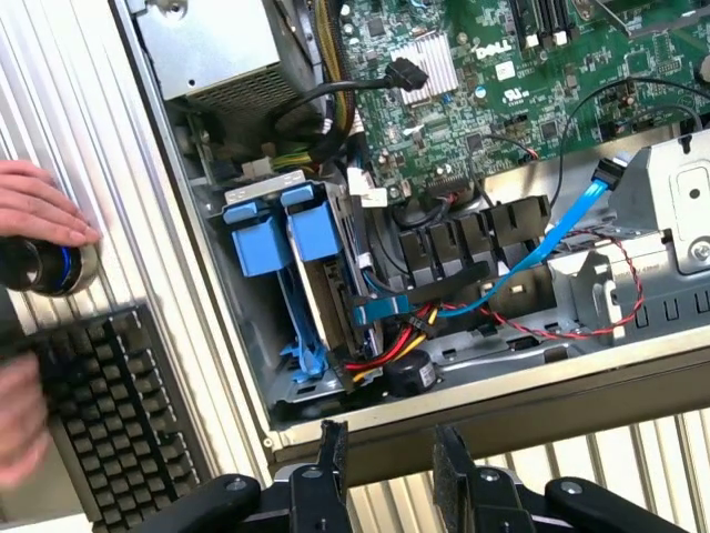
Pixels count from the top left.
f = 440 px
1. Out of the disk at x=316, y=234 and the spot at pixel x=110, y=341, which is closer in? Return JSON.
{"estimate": "disk at x=316, y=234"}
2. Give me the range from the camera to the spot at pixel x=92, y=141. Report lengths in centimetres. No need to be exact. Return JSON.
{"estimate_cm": 40}
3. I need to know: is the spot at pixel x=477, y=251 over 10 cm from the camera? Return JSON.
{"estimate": true}
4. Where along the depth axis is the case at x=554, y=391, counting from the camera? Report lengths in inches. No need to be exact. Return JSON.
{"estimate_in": 9}
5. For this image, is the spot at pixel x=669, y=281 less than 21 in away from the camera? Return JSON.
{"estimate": true}
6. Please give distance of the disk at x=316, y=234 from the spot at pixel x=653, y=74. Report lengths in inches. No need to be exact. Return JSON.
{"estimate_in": 12}
